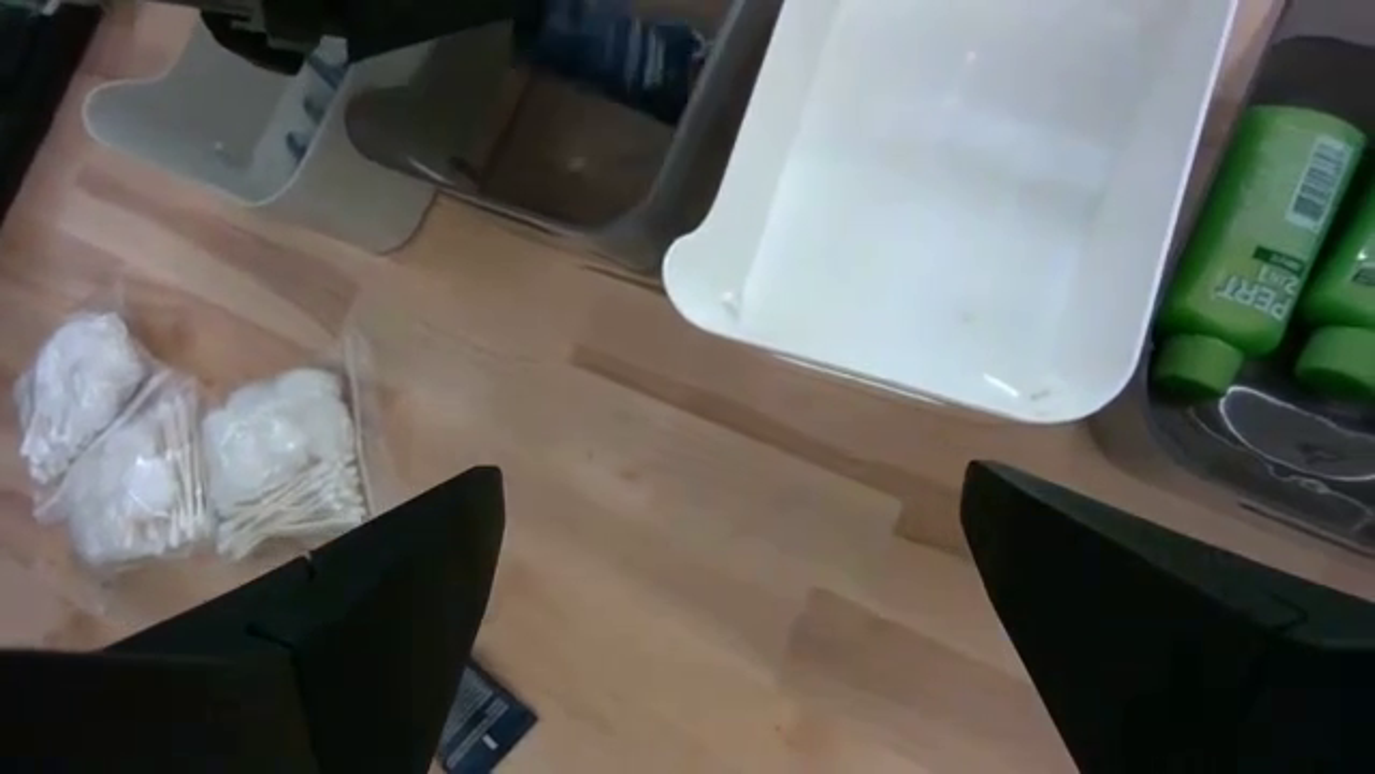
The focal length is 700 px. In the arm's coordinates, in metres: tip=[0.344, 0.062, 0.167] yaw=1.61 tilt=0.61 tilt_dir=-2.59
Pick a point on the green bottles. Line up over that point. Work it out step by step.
Green bottles: pixel (1268, 216)
Where the gripper would land: (858, 499)
Gap right in the picture ≈ 0.137 m
Gap up in the picture ≈ 0.091 m
Picture right, in the arm's axes = (cos(yaw), sin(yaw)) = (cos(1.61), sin(1.61)) = (-0.039, 0.999)
Picture up, in the arm's axes = (-sin(yaw), cos(yaw)) = (-0.999, -0.039)
Move = gap right × picture right + gap up × picture up = 0.137 × (-0.039, 0.999) + 0.091 × (-0.999, -0.039) = (-0.096, 0.133) m
Target = tip + move = (0.344, 0.062) + (-0.096, 0.133) = (0.248, 0.195) m
Distance to move = √((-0.096)² + 0.133²) = 0.164 m
Lined up to begin with (within 0.02 m)? 0.164 ≥ 0.02, so no
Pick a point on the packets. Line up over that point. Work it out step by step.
Packets: pixel (147, 486)
Where the gripper would land: (858, 499)
Gap right in the picture ≈ -0.341 m
Gap up in the picture ≈ 0.004 m
Picture right, in the arm's axes = (cos(yaw), sin(yaw)) = (cos(1.61), sin(1.61)) = (-0.039, 0.999)
Picture up, in the arm's axes = (-sin(yaw), cos(yaw)) = (-0.999, -0.039)
Move = gap right × picture right + gap up × picture up = -0.341 × (-0.039, 0.999) + 0.004 × (-0.999, -0.039) = (0.009, -0.341) m
Target = tip + move = (0.344, 0.062) + (0.009, -0.341) = (0.353, -0.279) m
Distance to move = √(0.009² + (-0.341)²) = 0.341 m
Lined up to begin with (within 0.02 m)? 0.341 ≥ 0.02, so no
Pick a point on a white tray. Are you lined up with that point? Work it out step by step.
White tray: pixel (946, 196)
Where the gripper would land: (858, 499)
Gap right in the picture ≈ 0.040 m
Gap up in the picture ≈ 0.122 m
Picture right, in the arm's axes = (cos(yaw), sin(yaw)) = (cos(1.61), sin(1.61)) = (-0.039, 0.999)
Picture up, in the arm's axes = (-sin(yaw), cos(yaw)) = (-0.999, -0.039)
Move = gap right × picture right + gap up × picture up = 0.040 × (-0.039, 0.999) + 0.122 × (-0.999, -0.039) = (-0.123, 0.035) m
Target = tip + move = (0.344, 0.062) + (-0.123, 0.035) = (0.221, 0.097) m
Distance to move = √((-0.123)² + 0.035²) = 0.128 m
Lined up (within 0.02 m)? 0.128 ≥ 0.02, so no
